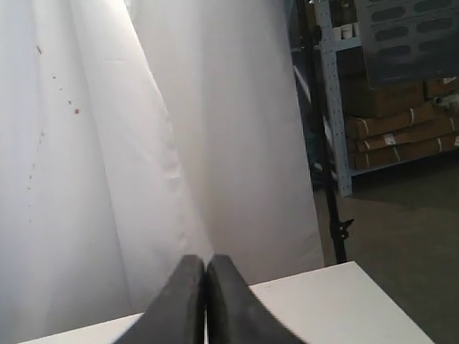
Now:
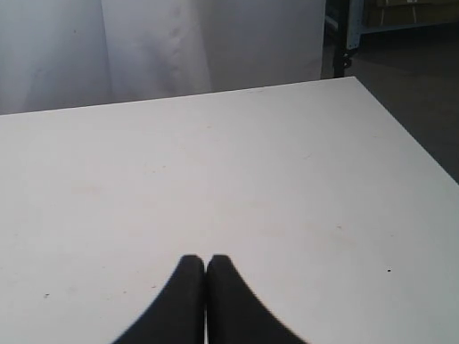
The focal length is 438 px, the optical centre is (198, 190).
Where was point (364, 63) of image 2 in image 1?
[360, 202]
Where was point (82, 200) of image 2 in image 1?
out of view
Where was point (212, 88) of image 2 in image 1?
hidden
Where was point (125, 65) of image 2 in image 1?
[138, 268]
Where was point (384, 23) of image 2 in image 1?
[370, 165]
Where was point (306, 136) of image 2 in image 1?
[320, 341]
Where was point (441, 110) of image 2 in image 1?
[448, 241]
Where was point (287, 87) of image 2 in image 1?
[292, 280]
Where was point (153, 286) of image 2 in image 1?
out of view
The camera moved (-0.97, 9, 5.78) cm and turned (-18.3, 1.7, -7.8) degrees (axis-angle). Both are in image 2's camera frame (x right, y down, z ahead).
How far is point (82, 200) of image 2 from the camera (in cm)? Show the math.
In image 1: out of view, so can't triangulate
Estimated depth ~ 47.4 cm
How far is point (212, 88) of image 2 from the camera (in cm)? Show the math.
In image 1: hidden, so can't triangulate
Estimated depth ~ 93.4 cm
